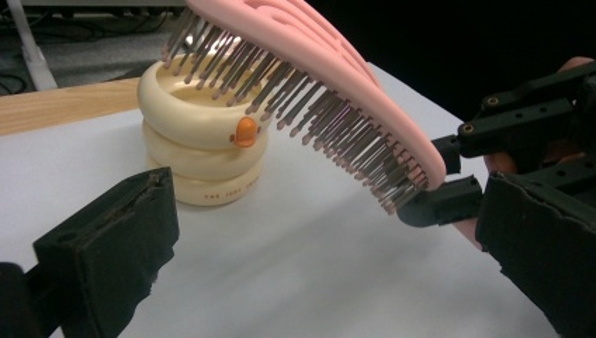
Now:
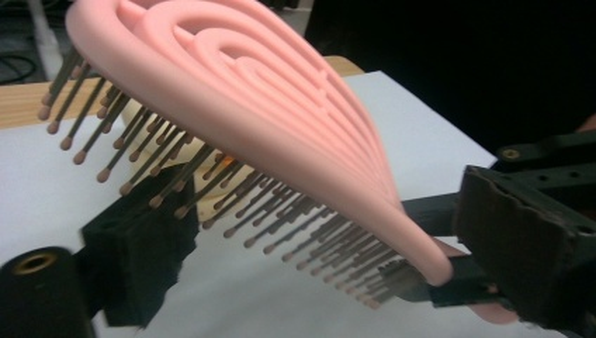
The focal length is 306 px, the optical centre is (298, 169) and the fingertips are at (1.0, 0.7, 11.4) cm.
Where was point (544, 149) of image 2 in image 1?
[519, 94]
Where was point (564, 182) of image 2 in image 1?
[536, 116]
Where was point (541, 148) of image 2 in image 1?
[517, 93]
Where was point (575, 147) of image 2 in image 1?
[543, 88]
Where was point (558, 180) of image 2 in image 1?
[531, 115]
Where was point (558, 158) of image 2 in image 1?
[530, 99]
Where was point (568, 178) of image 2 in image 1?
[539, 112]
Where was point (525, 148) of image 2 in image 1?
[503, 95]
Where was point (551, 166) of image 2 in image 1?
[525, 106]
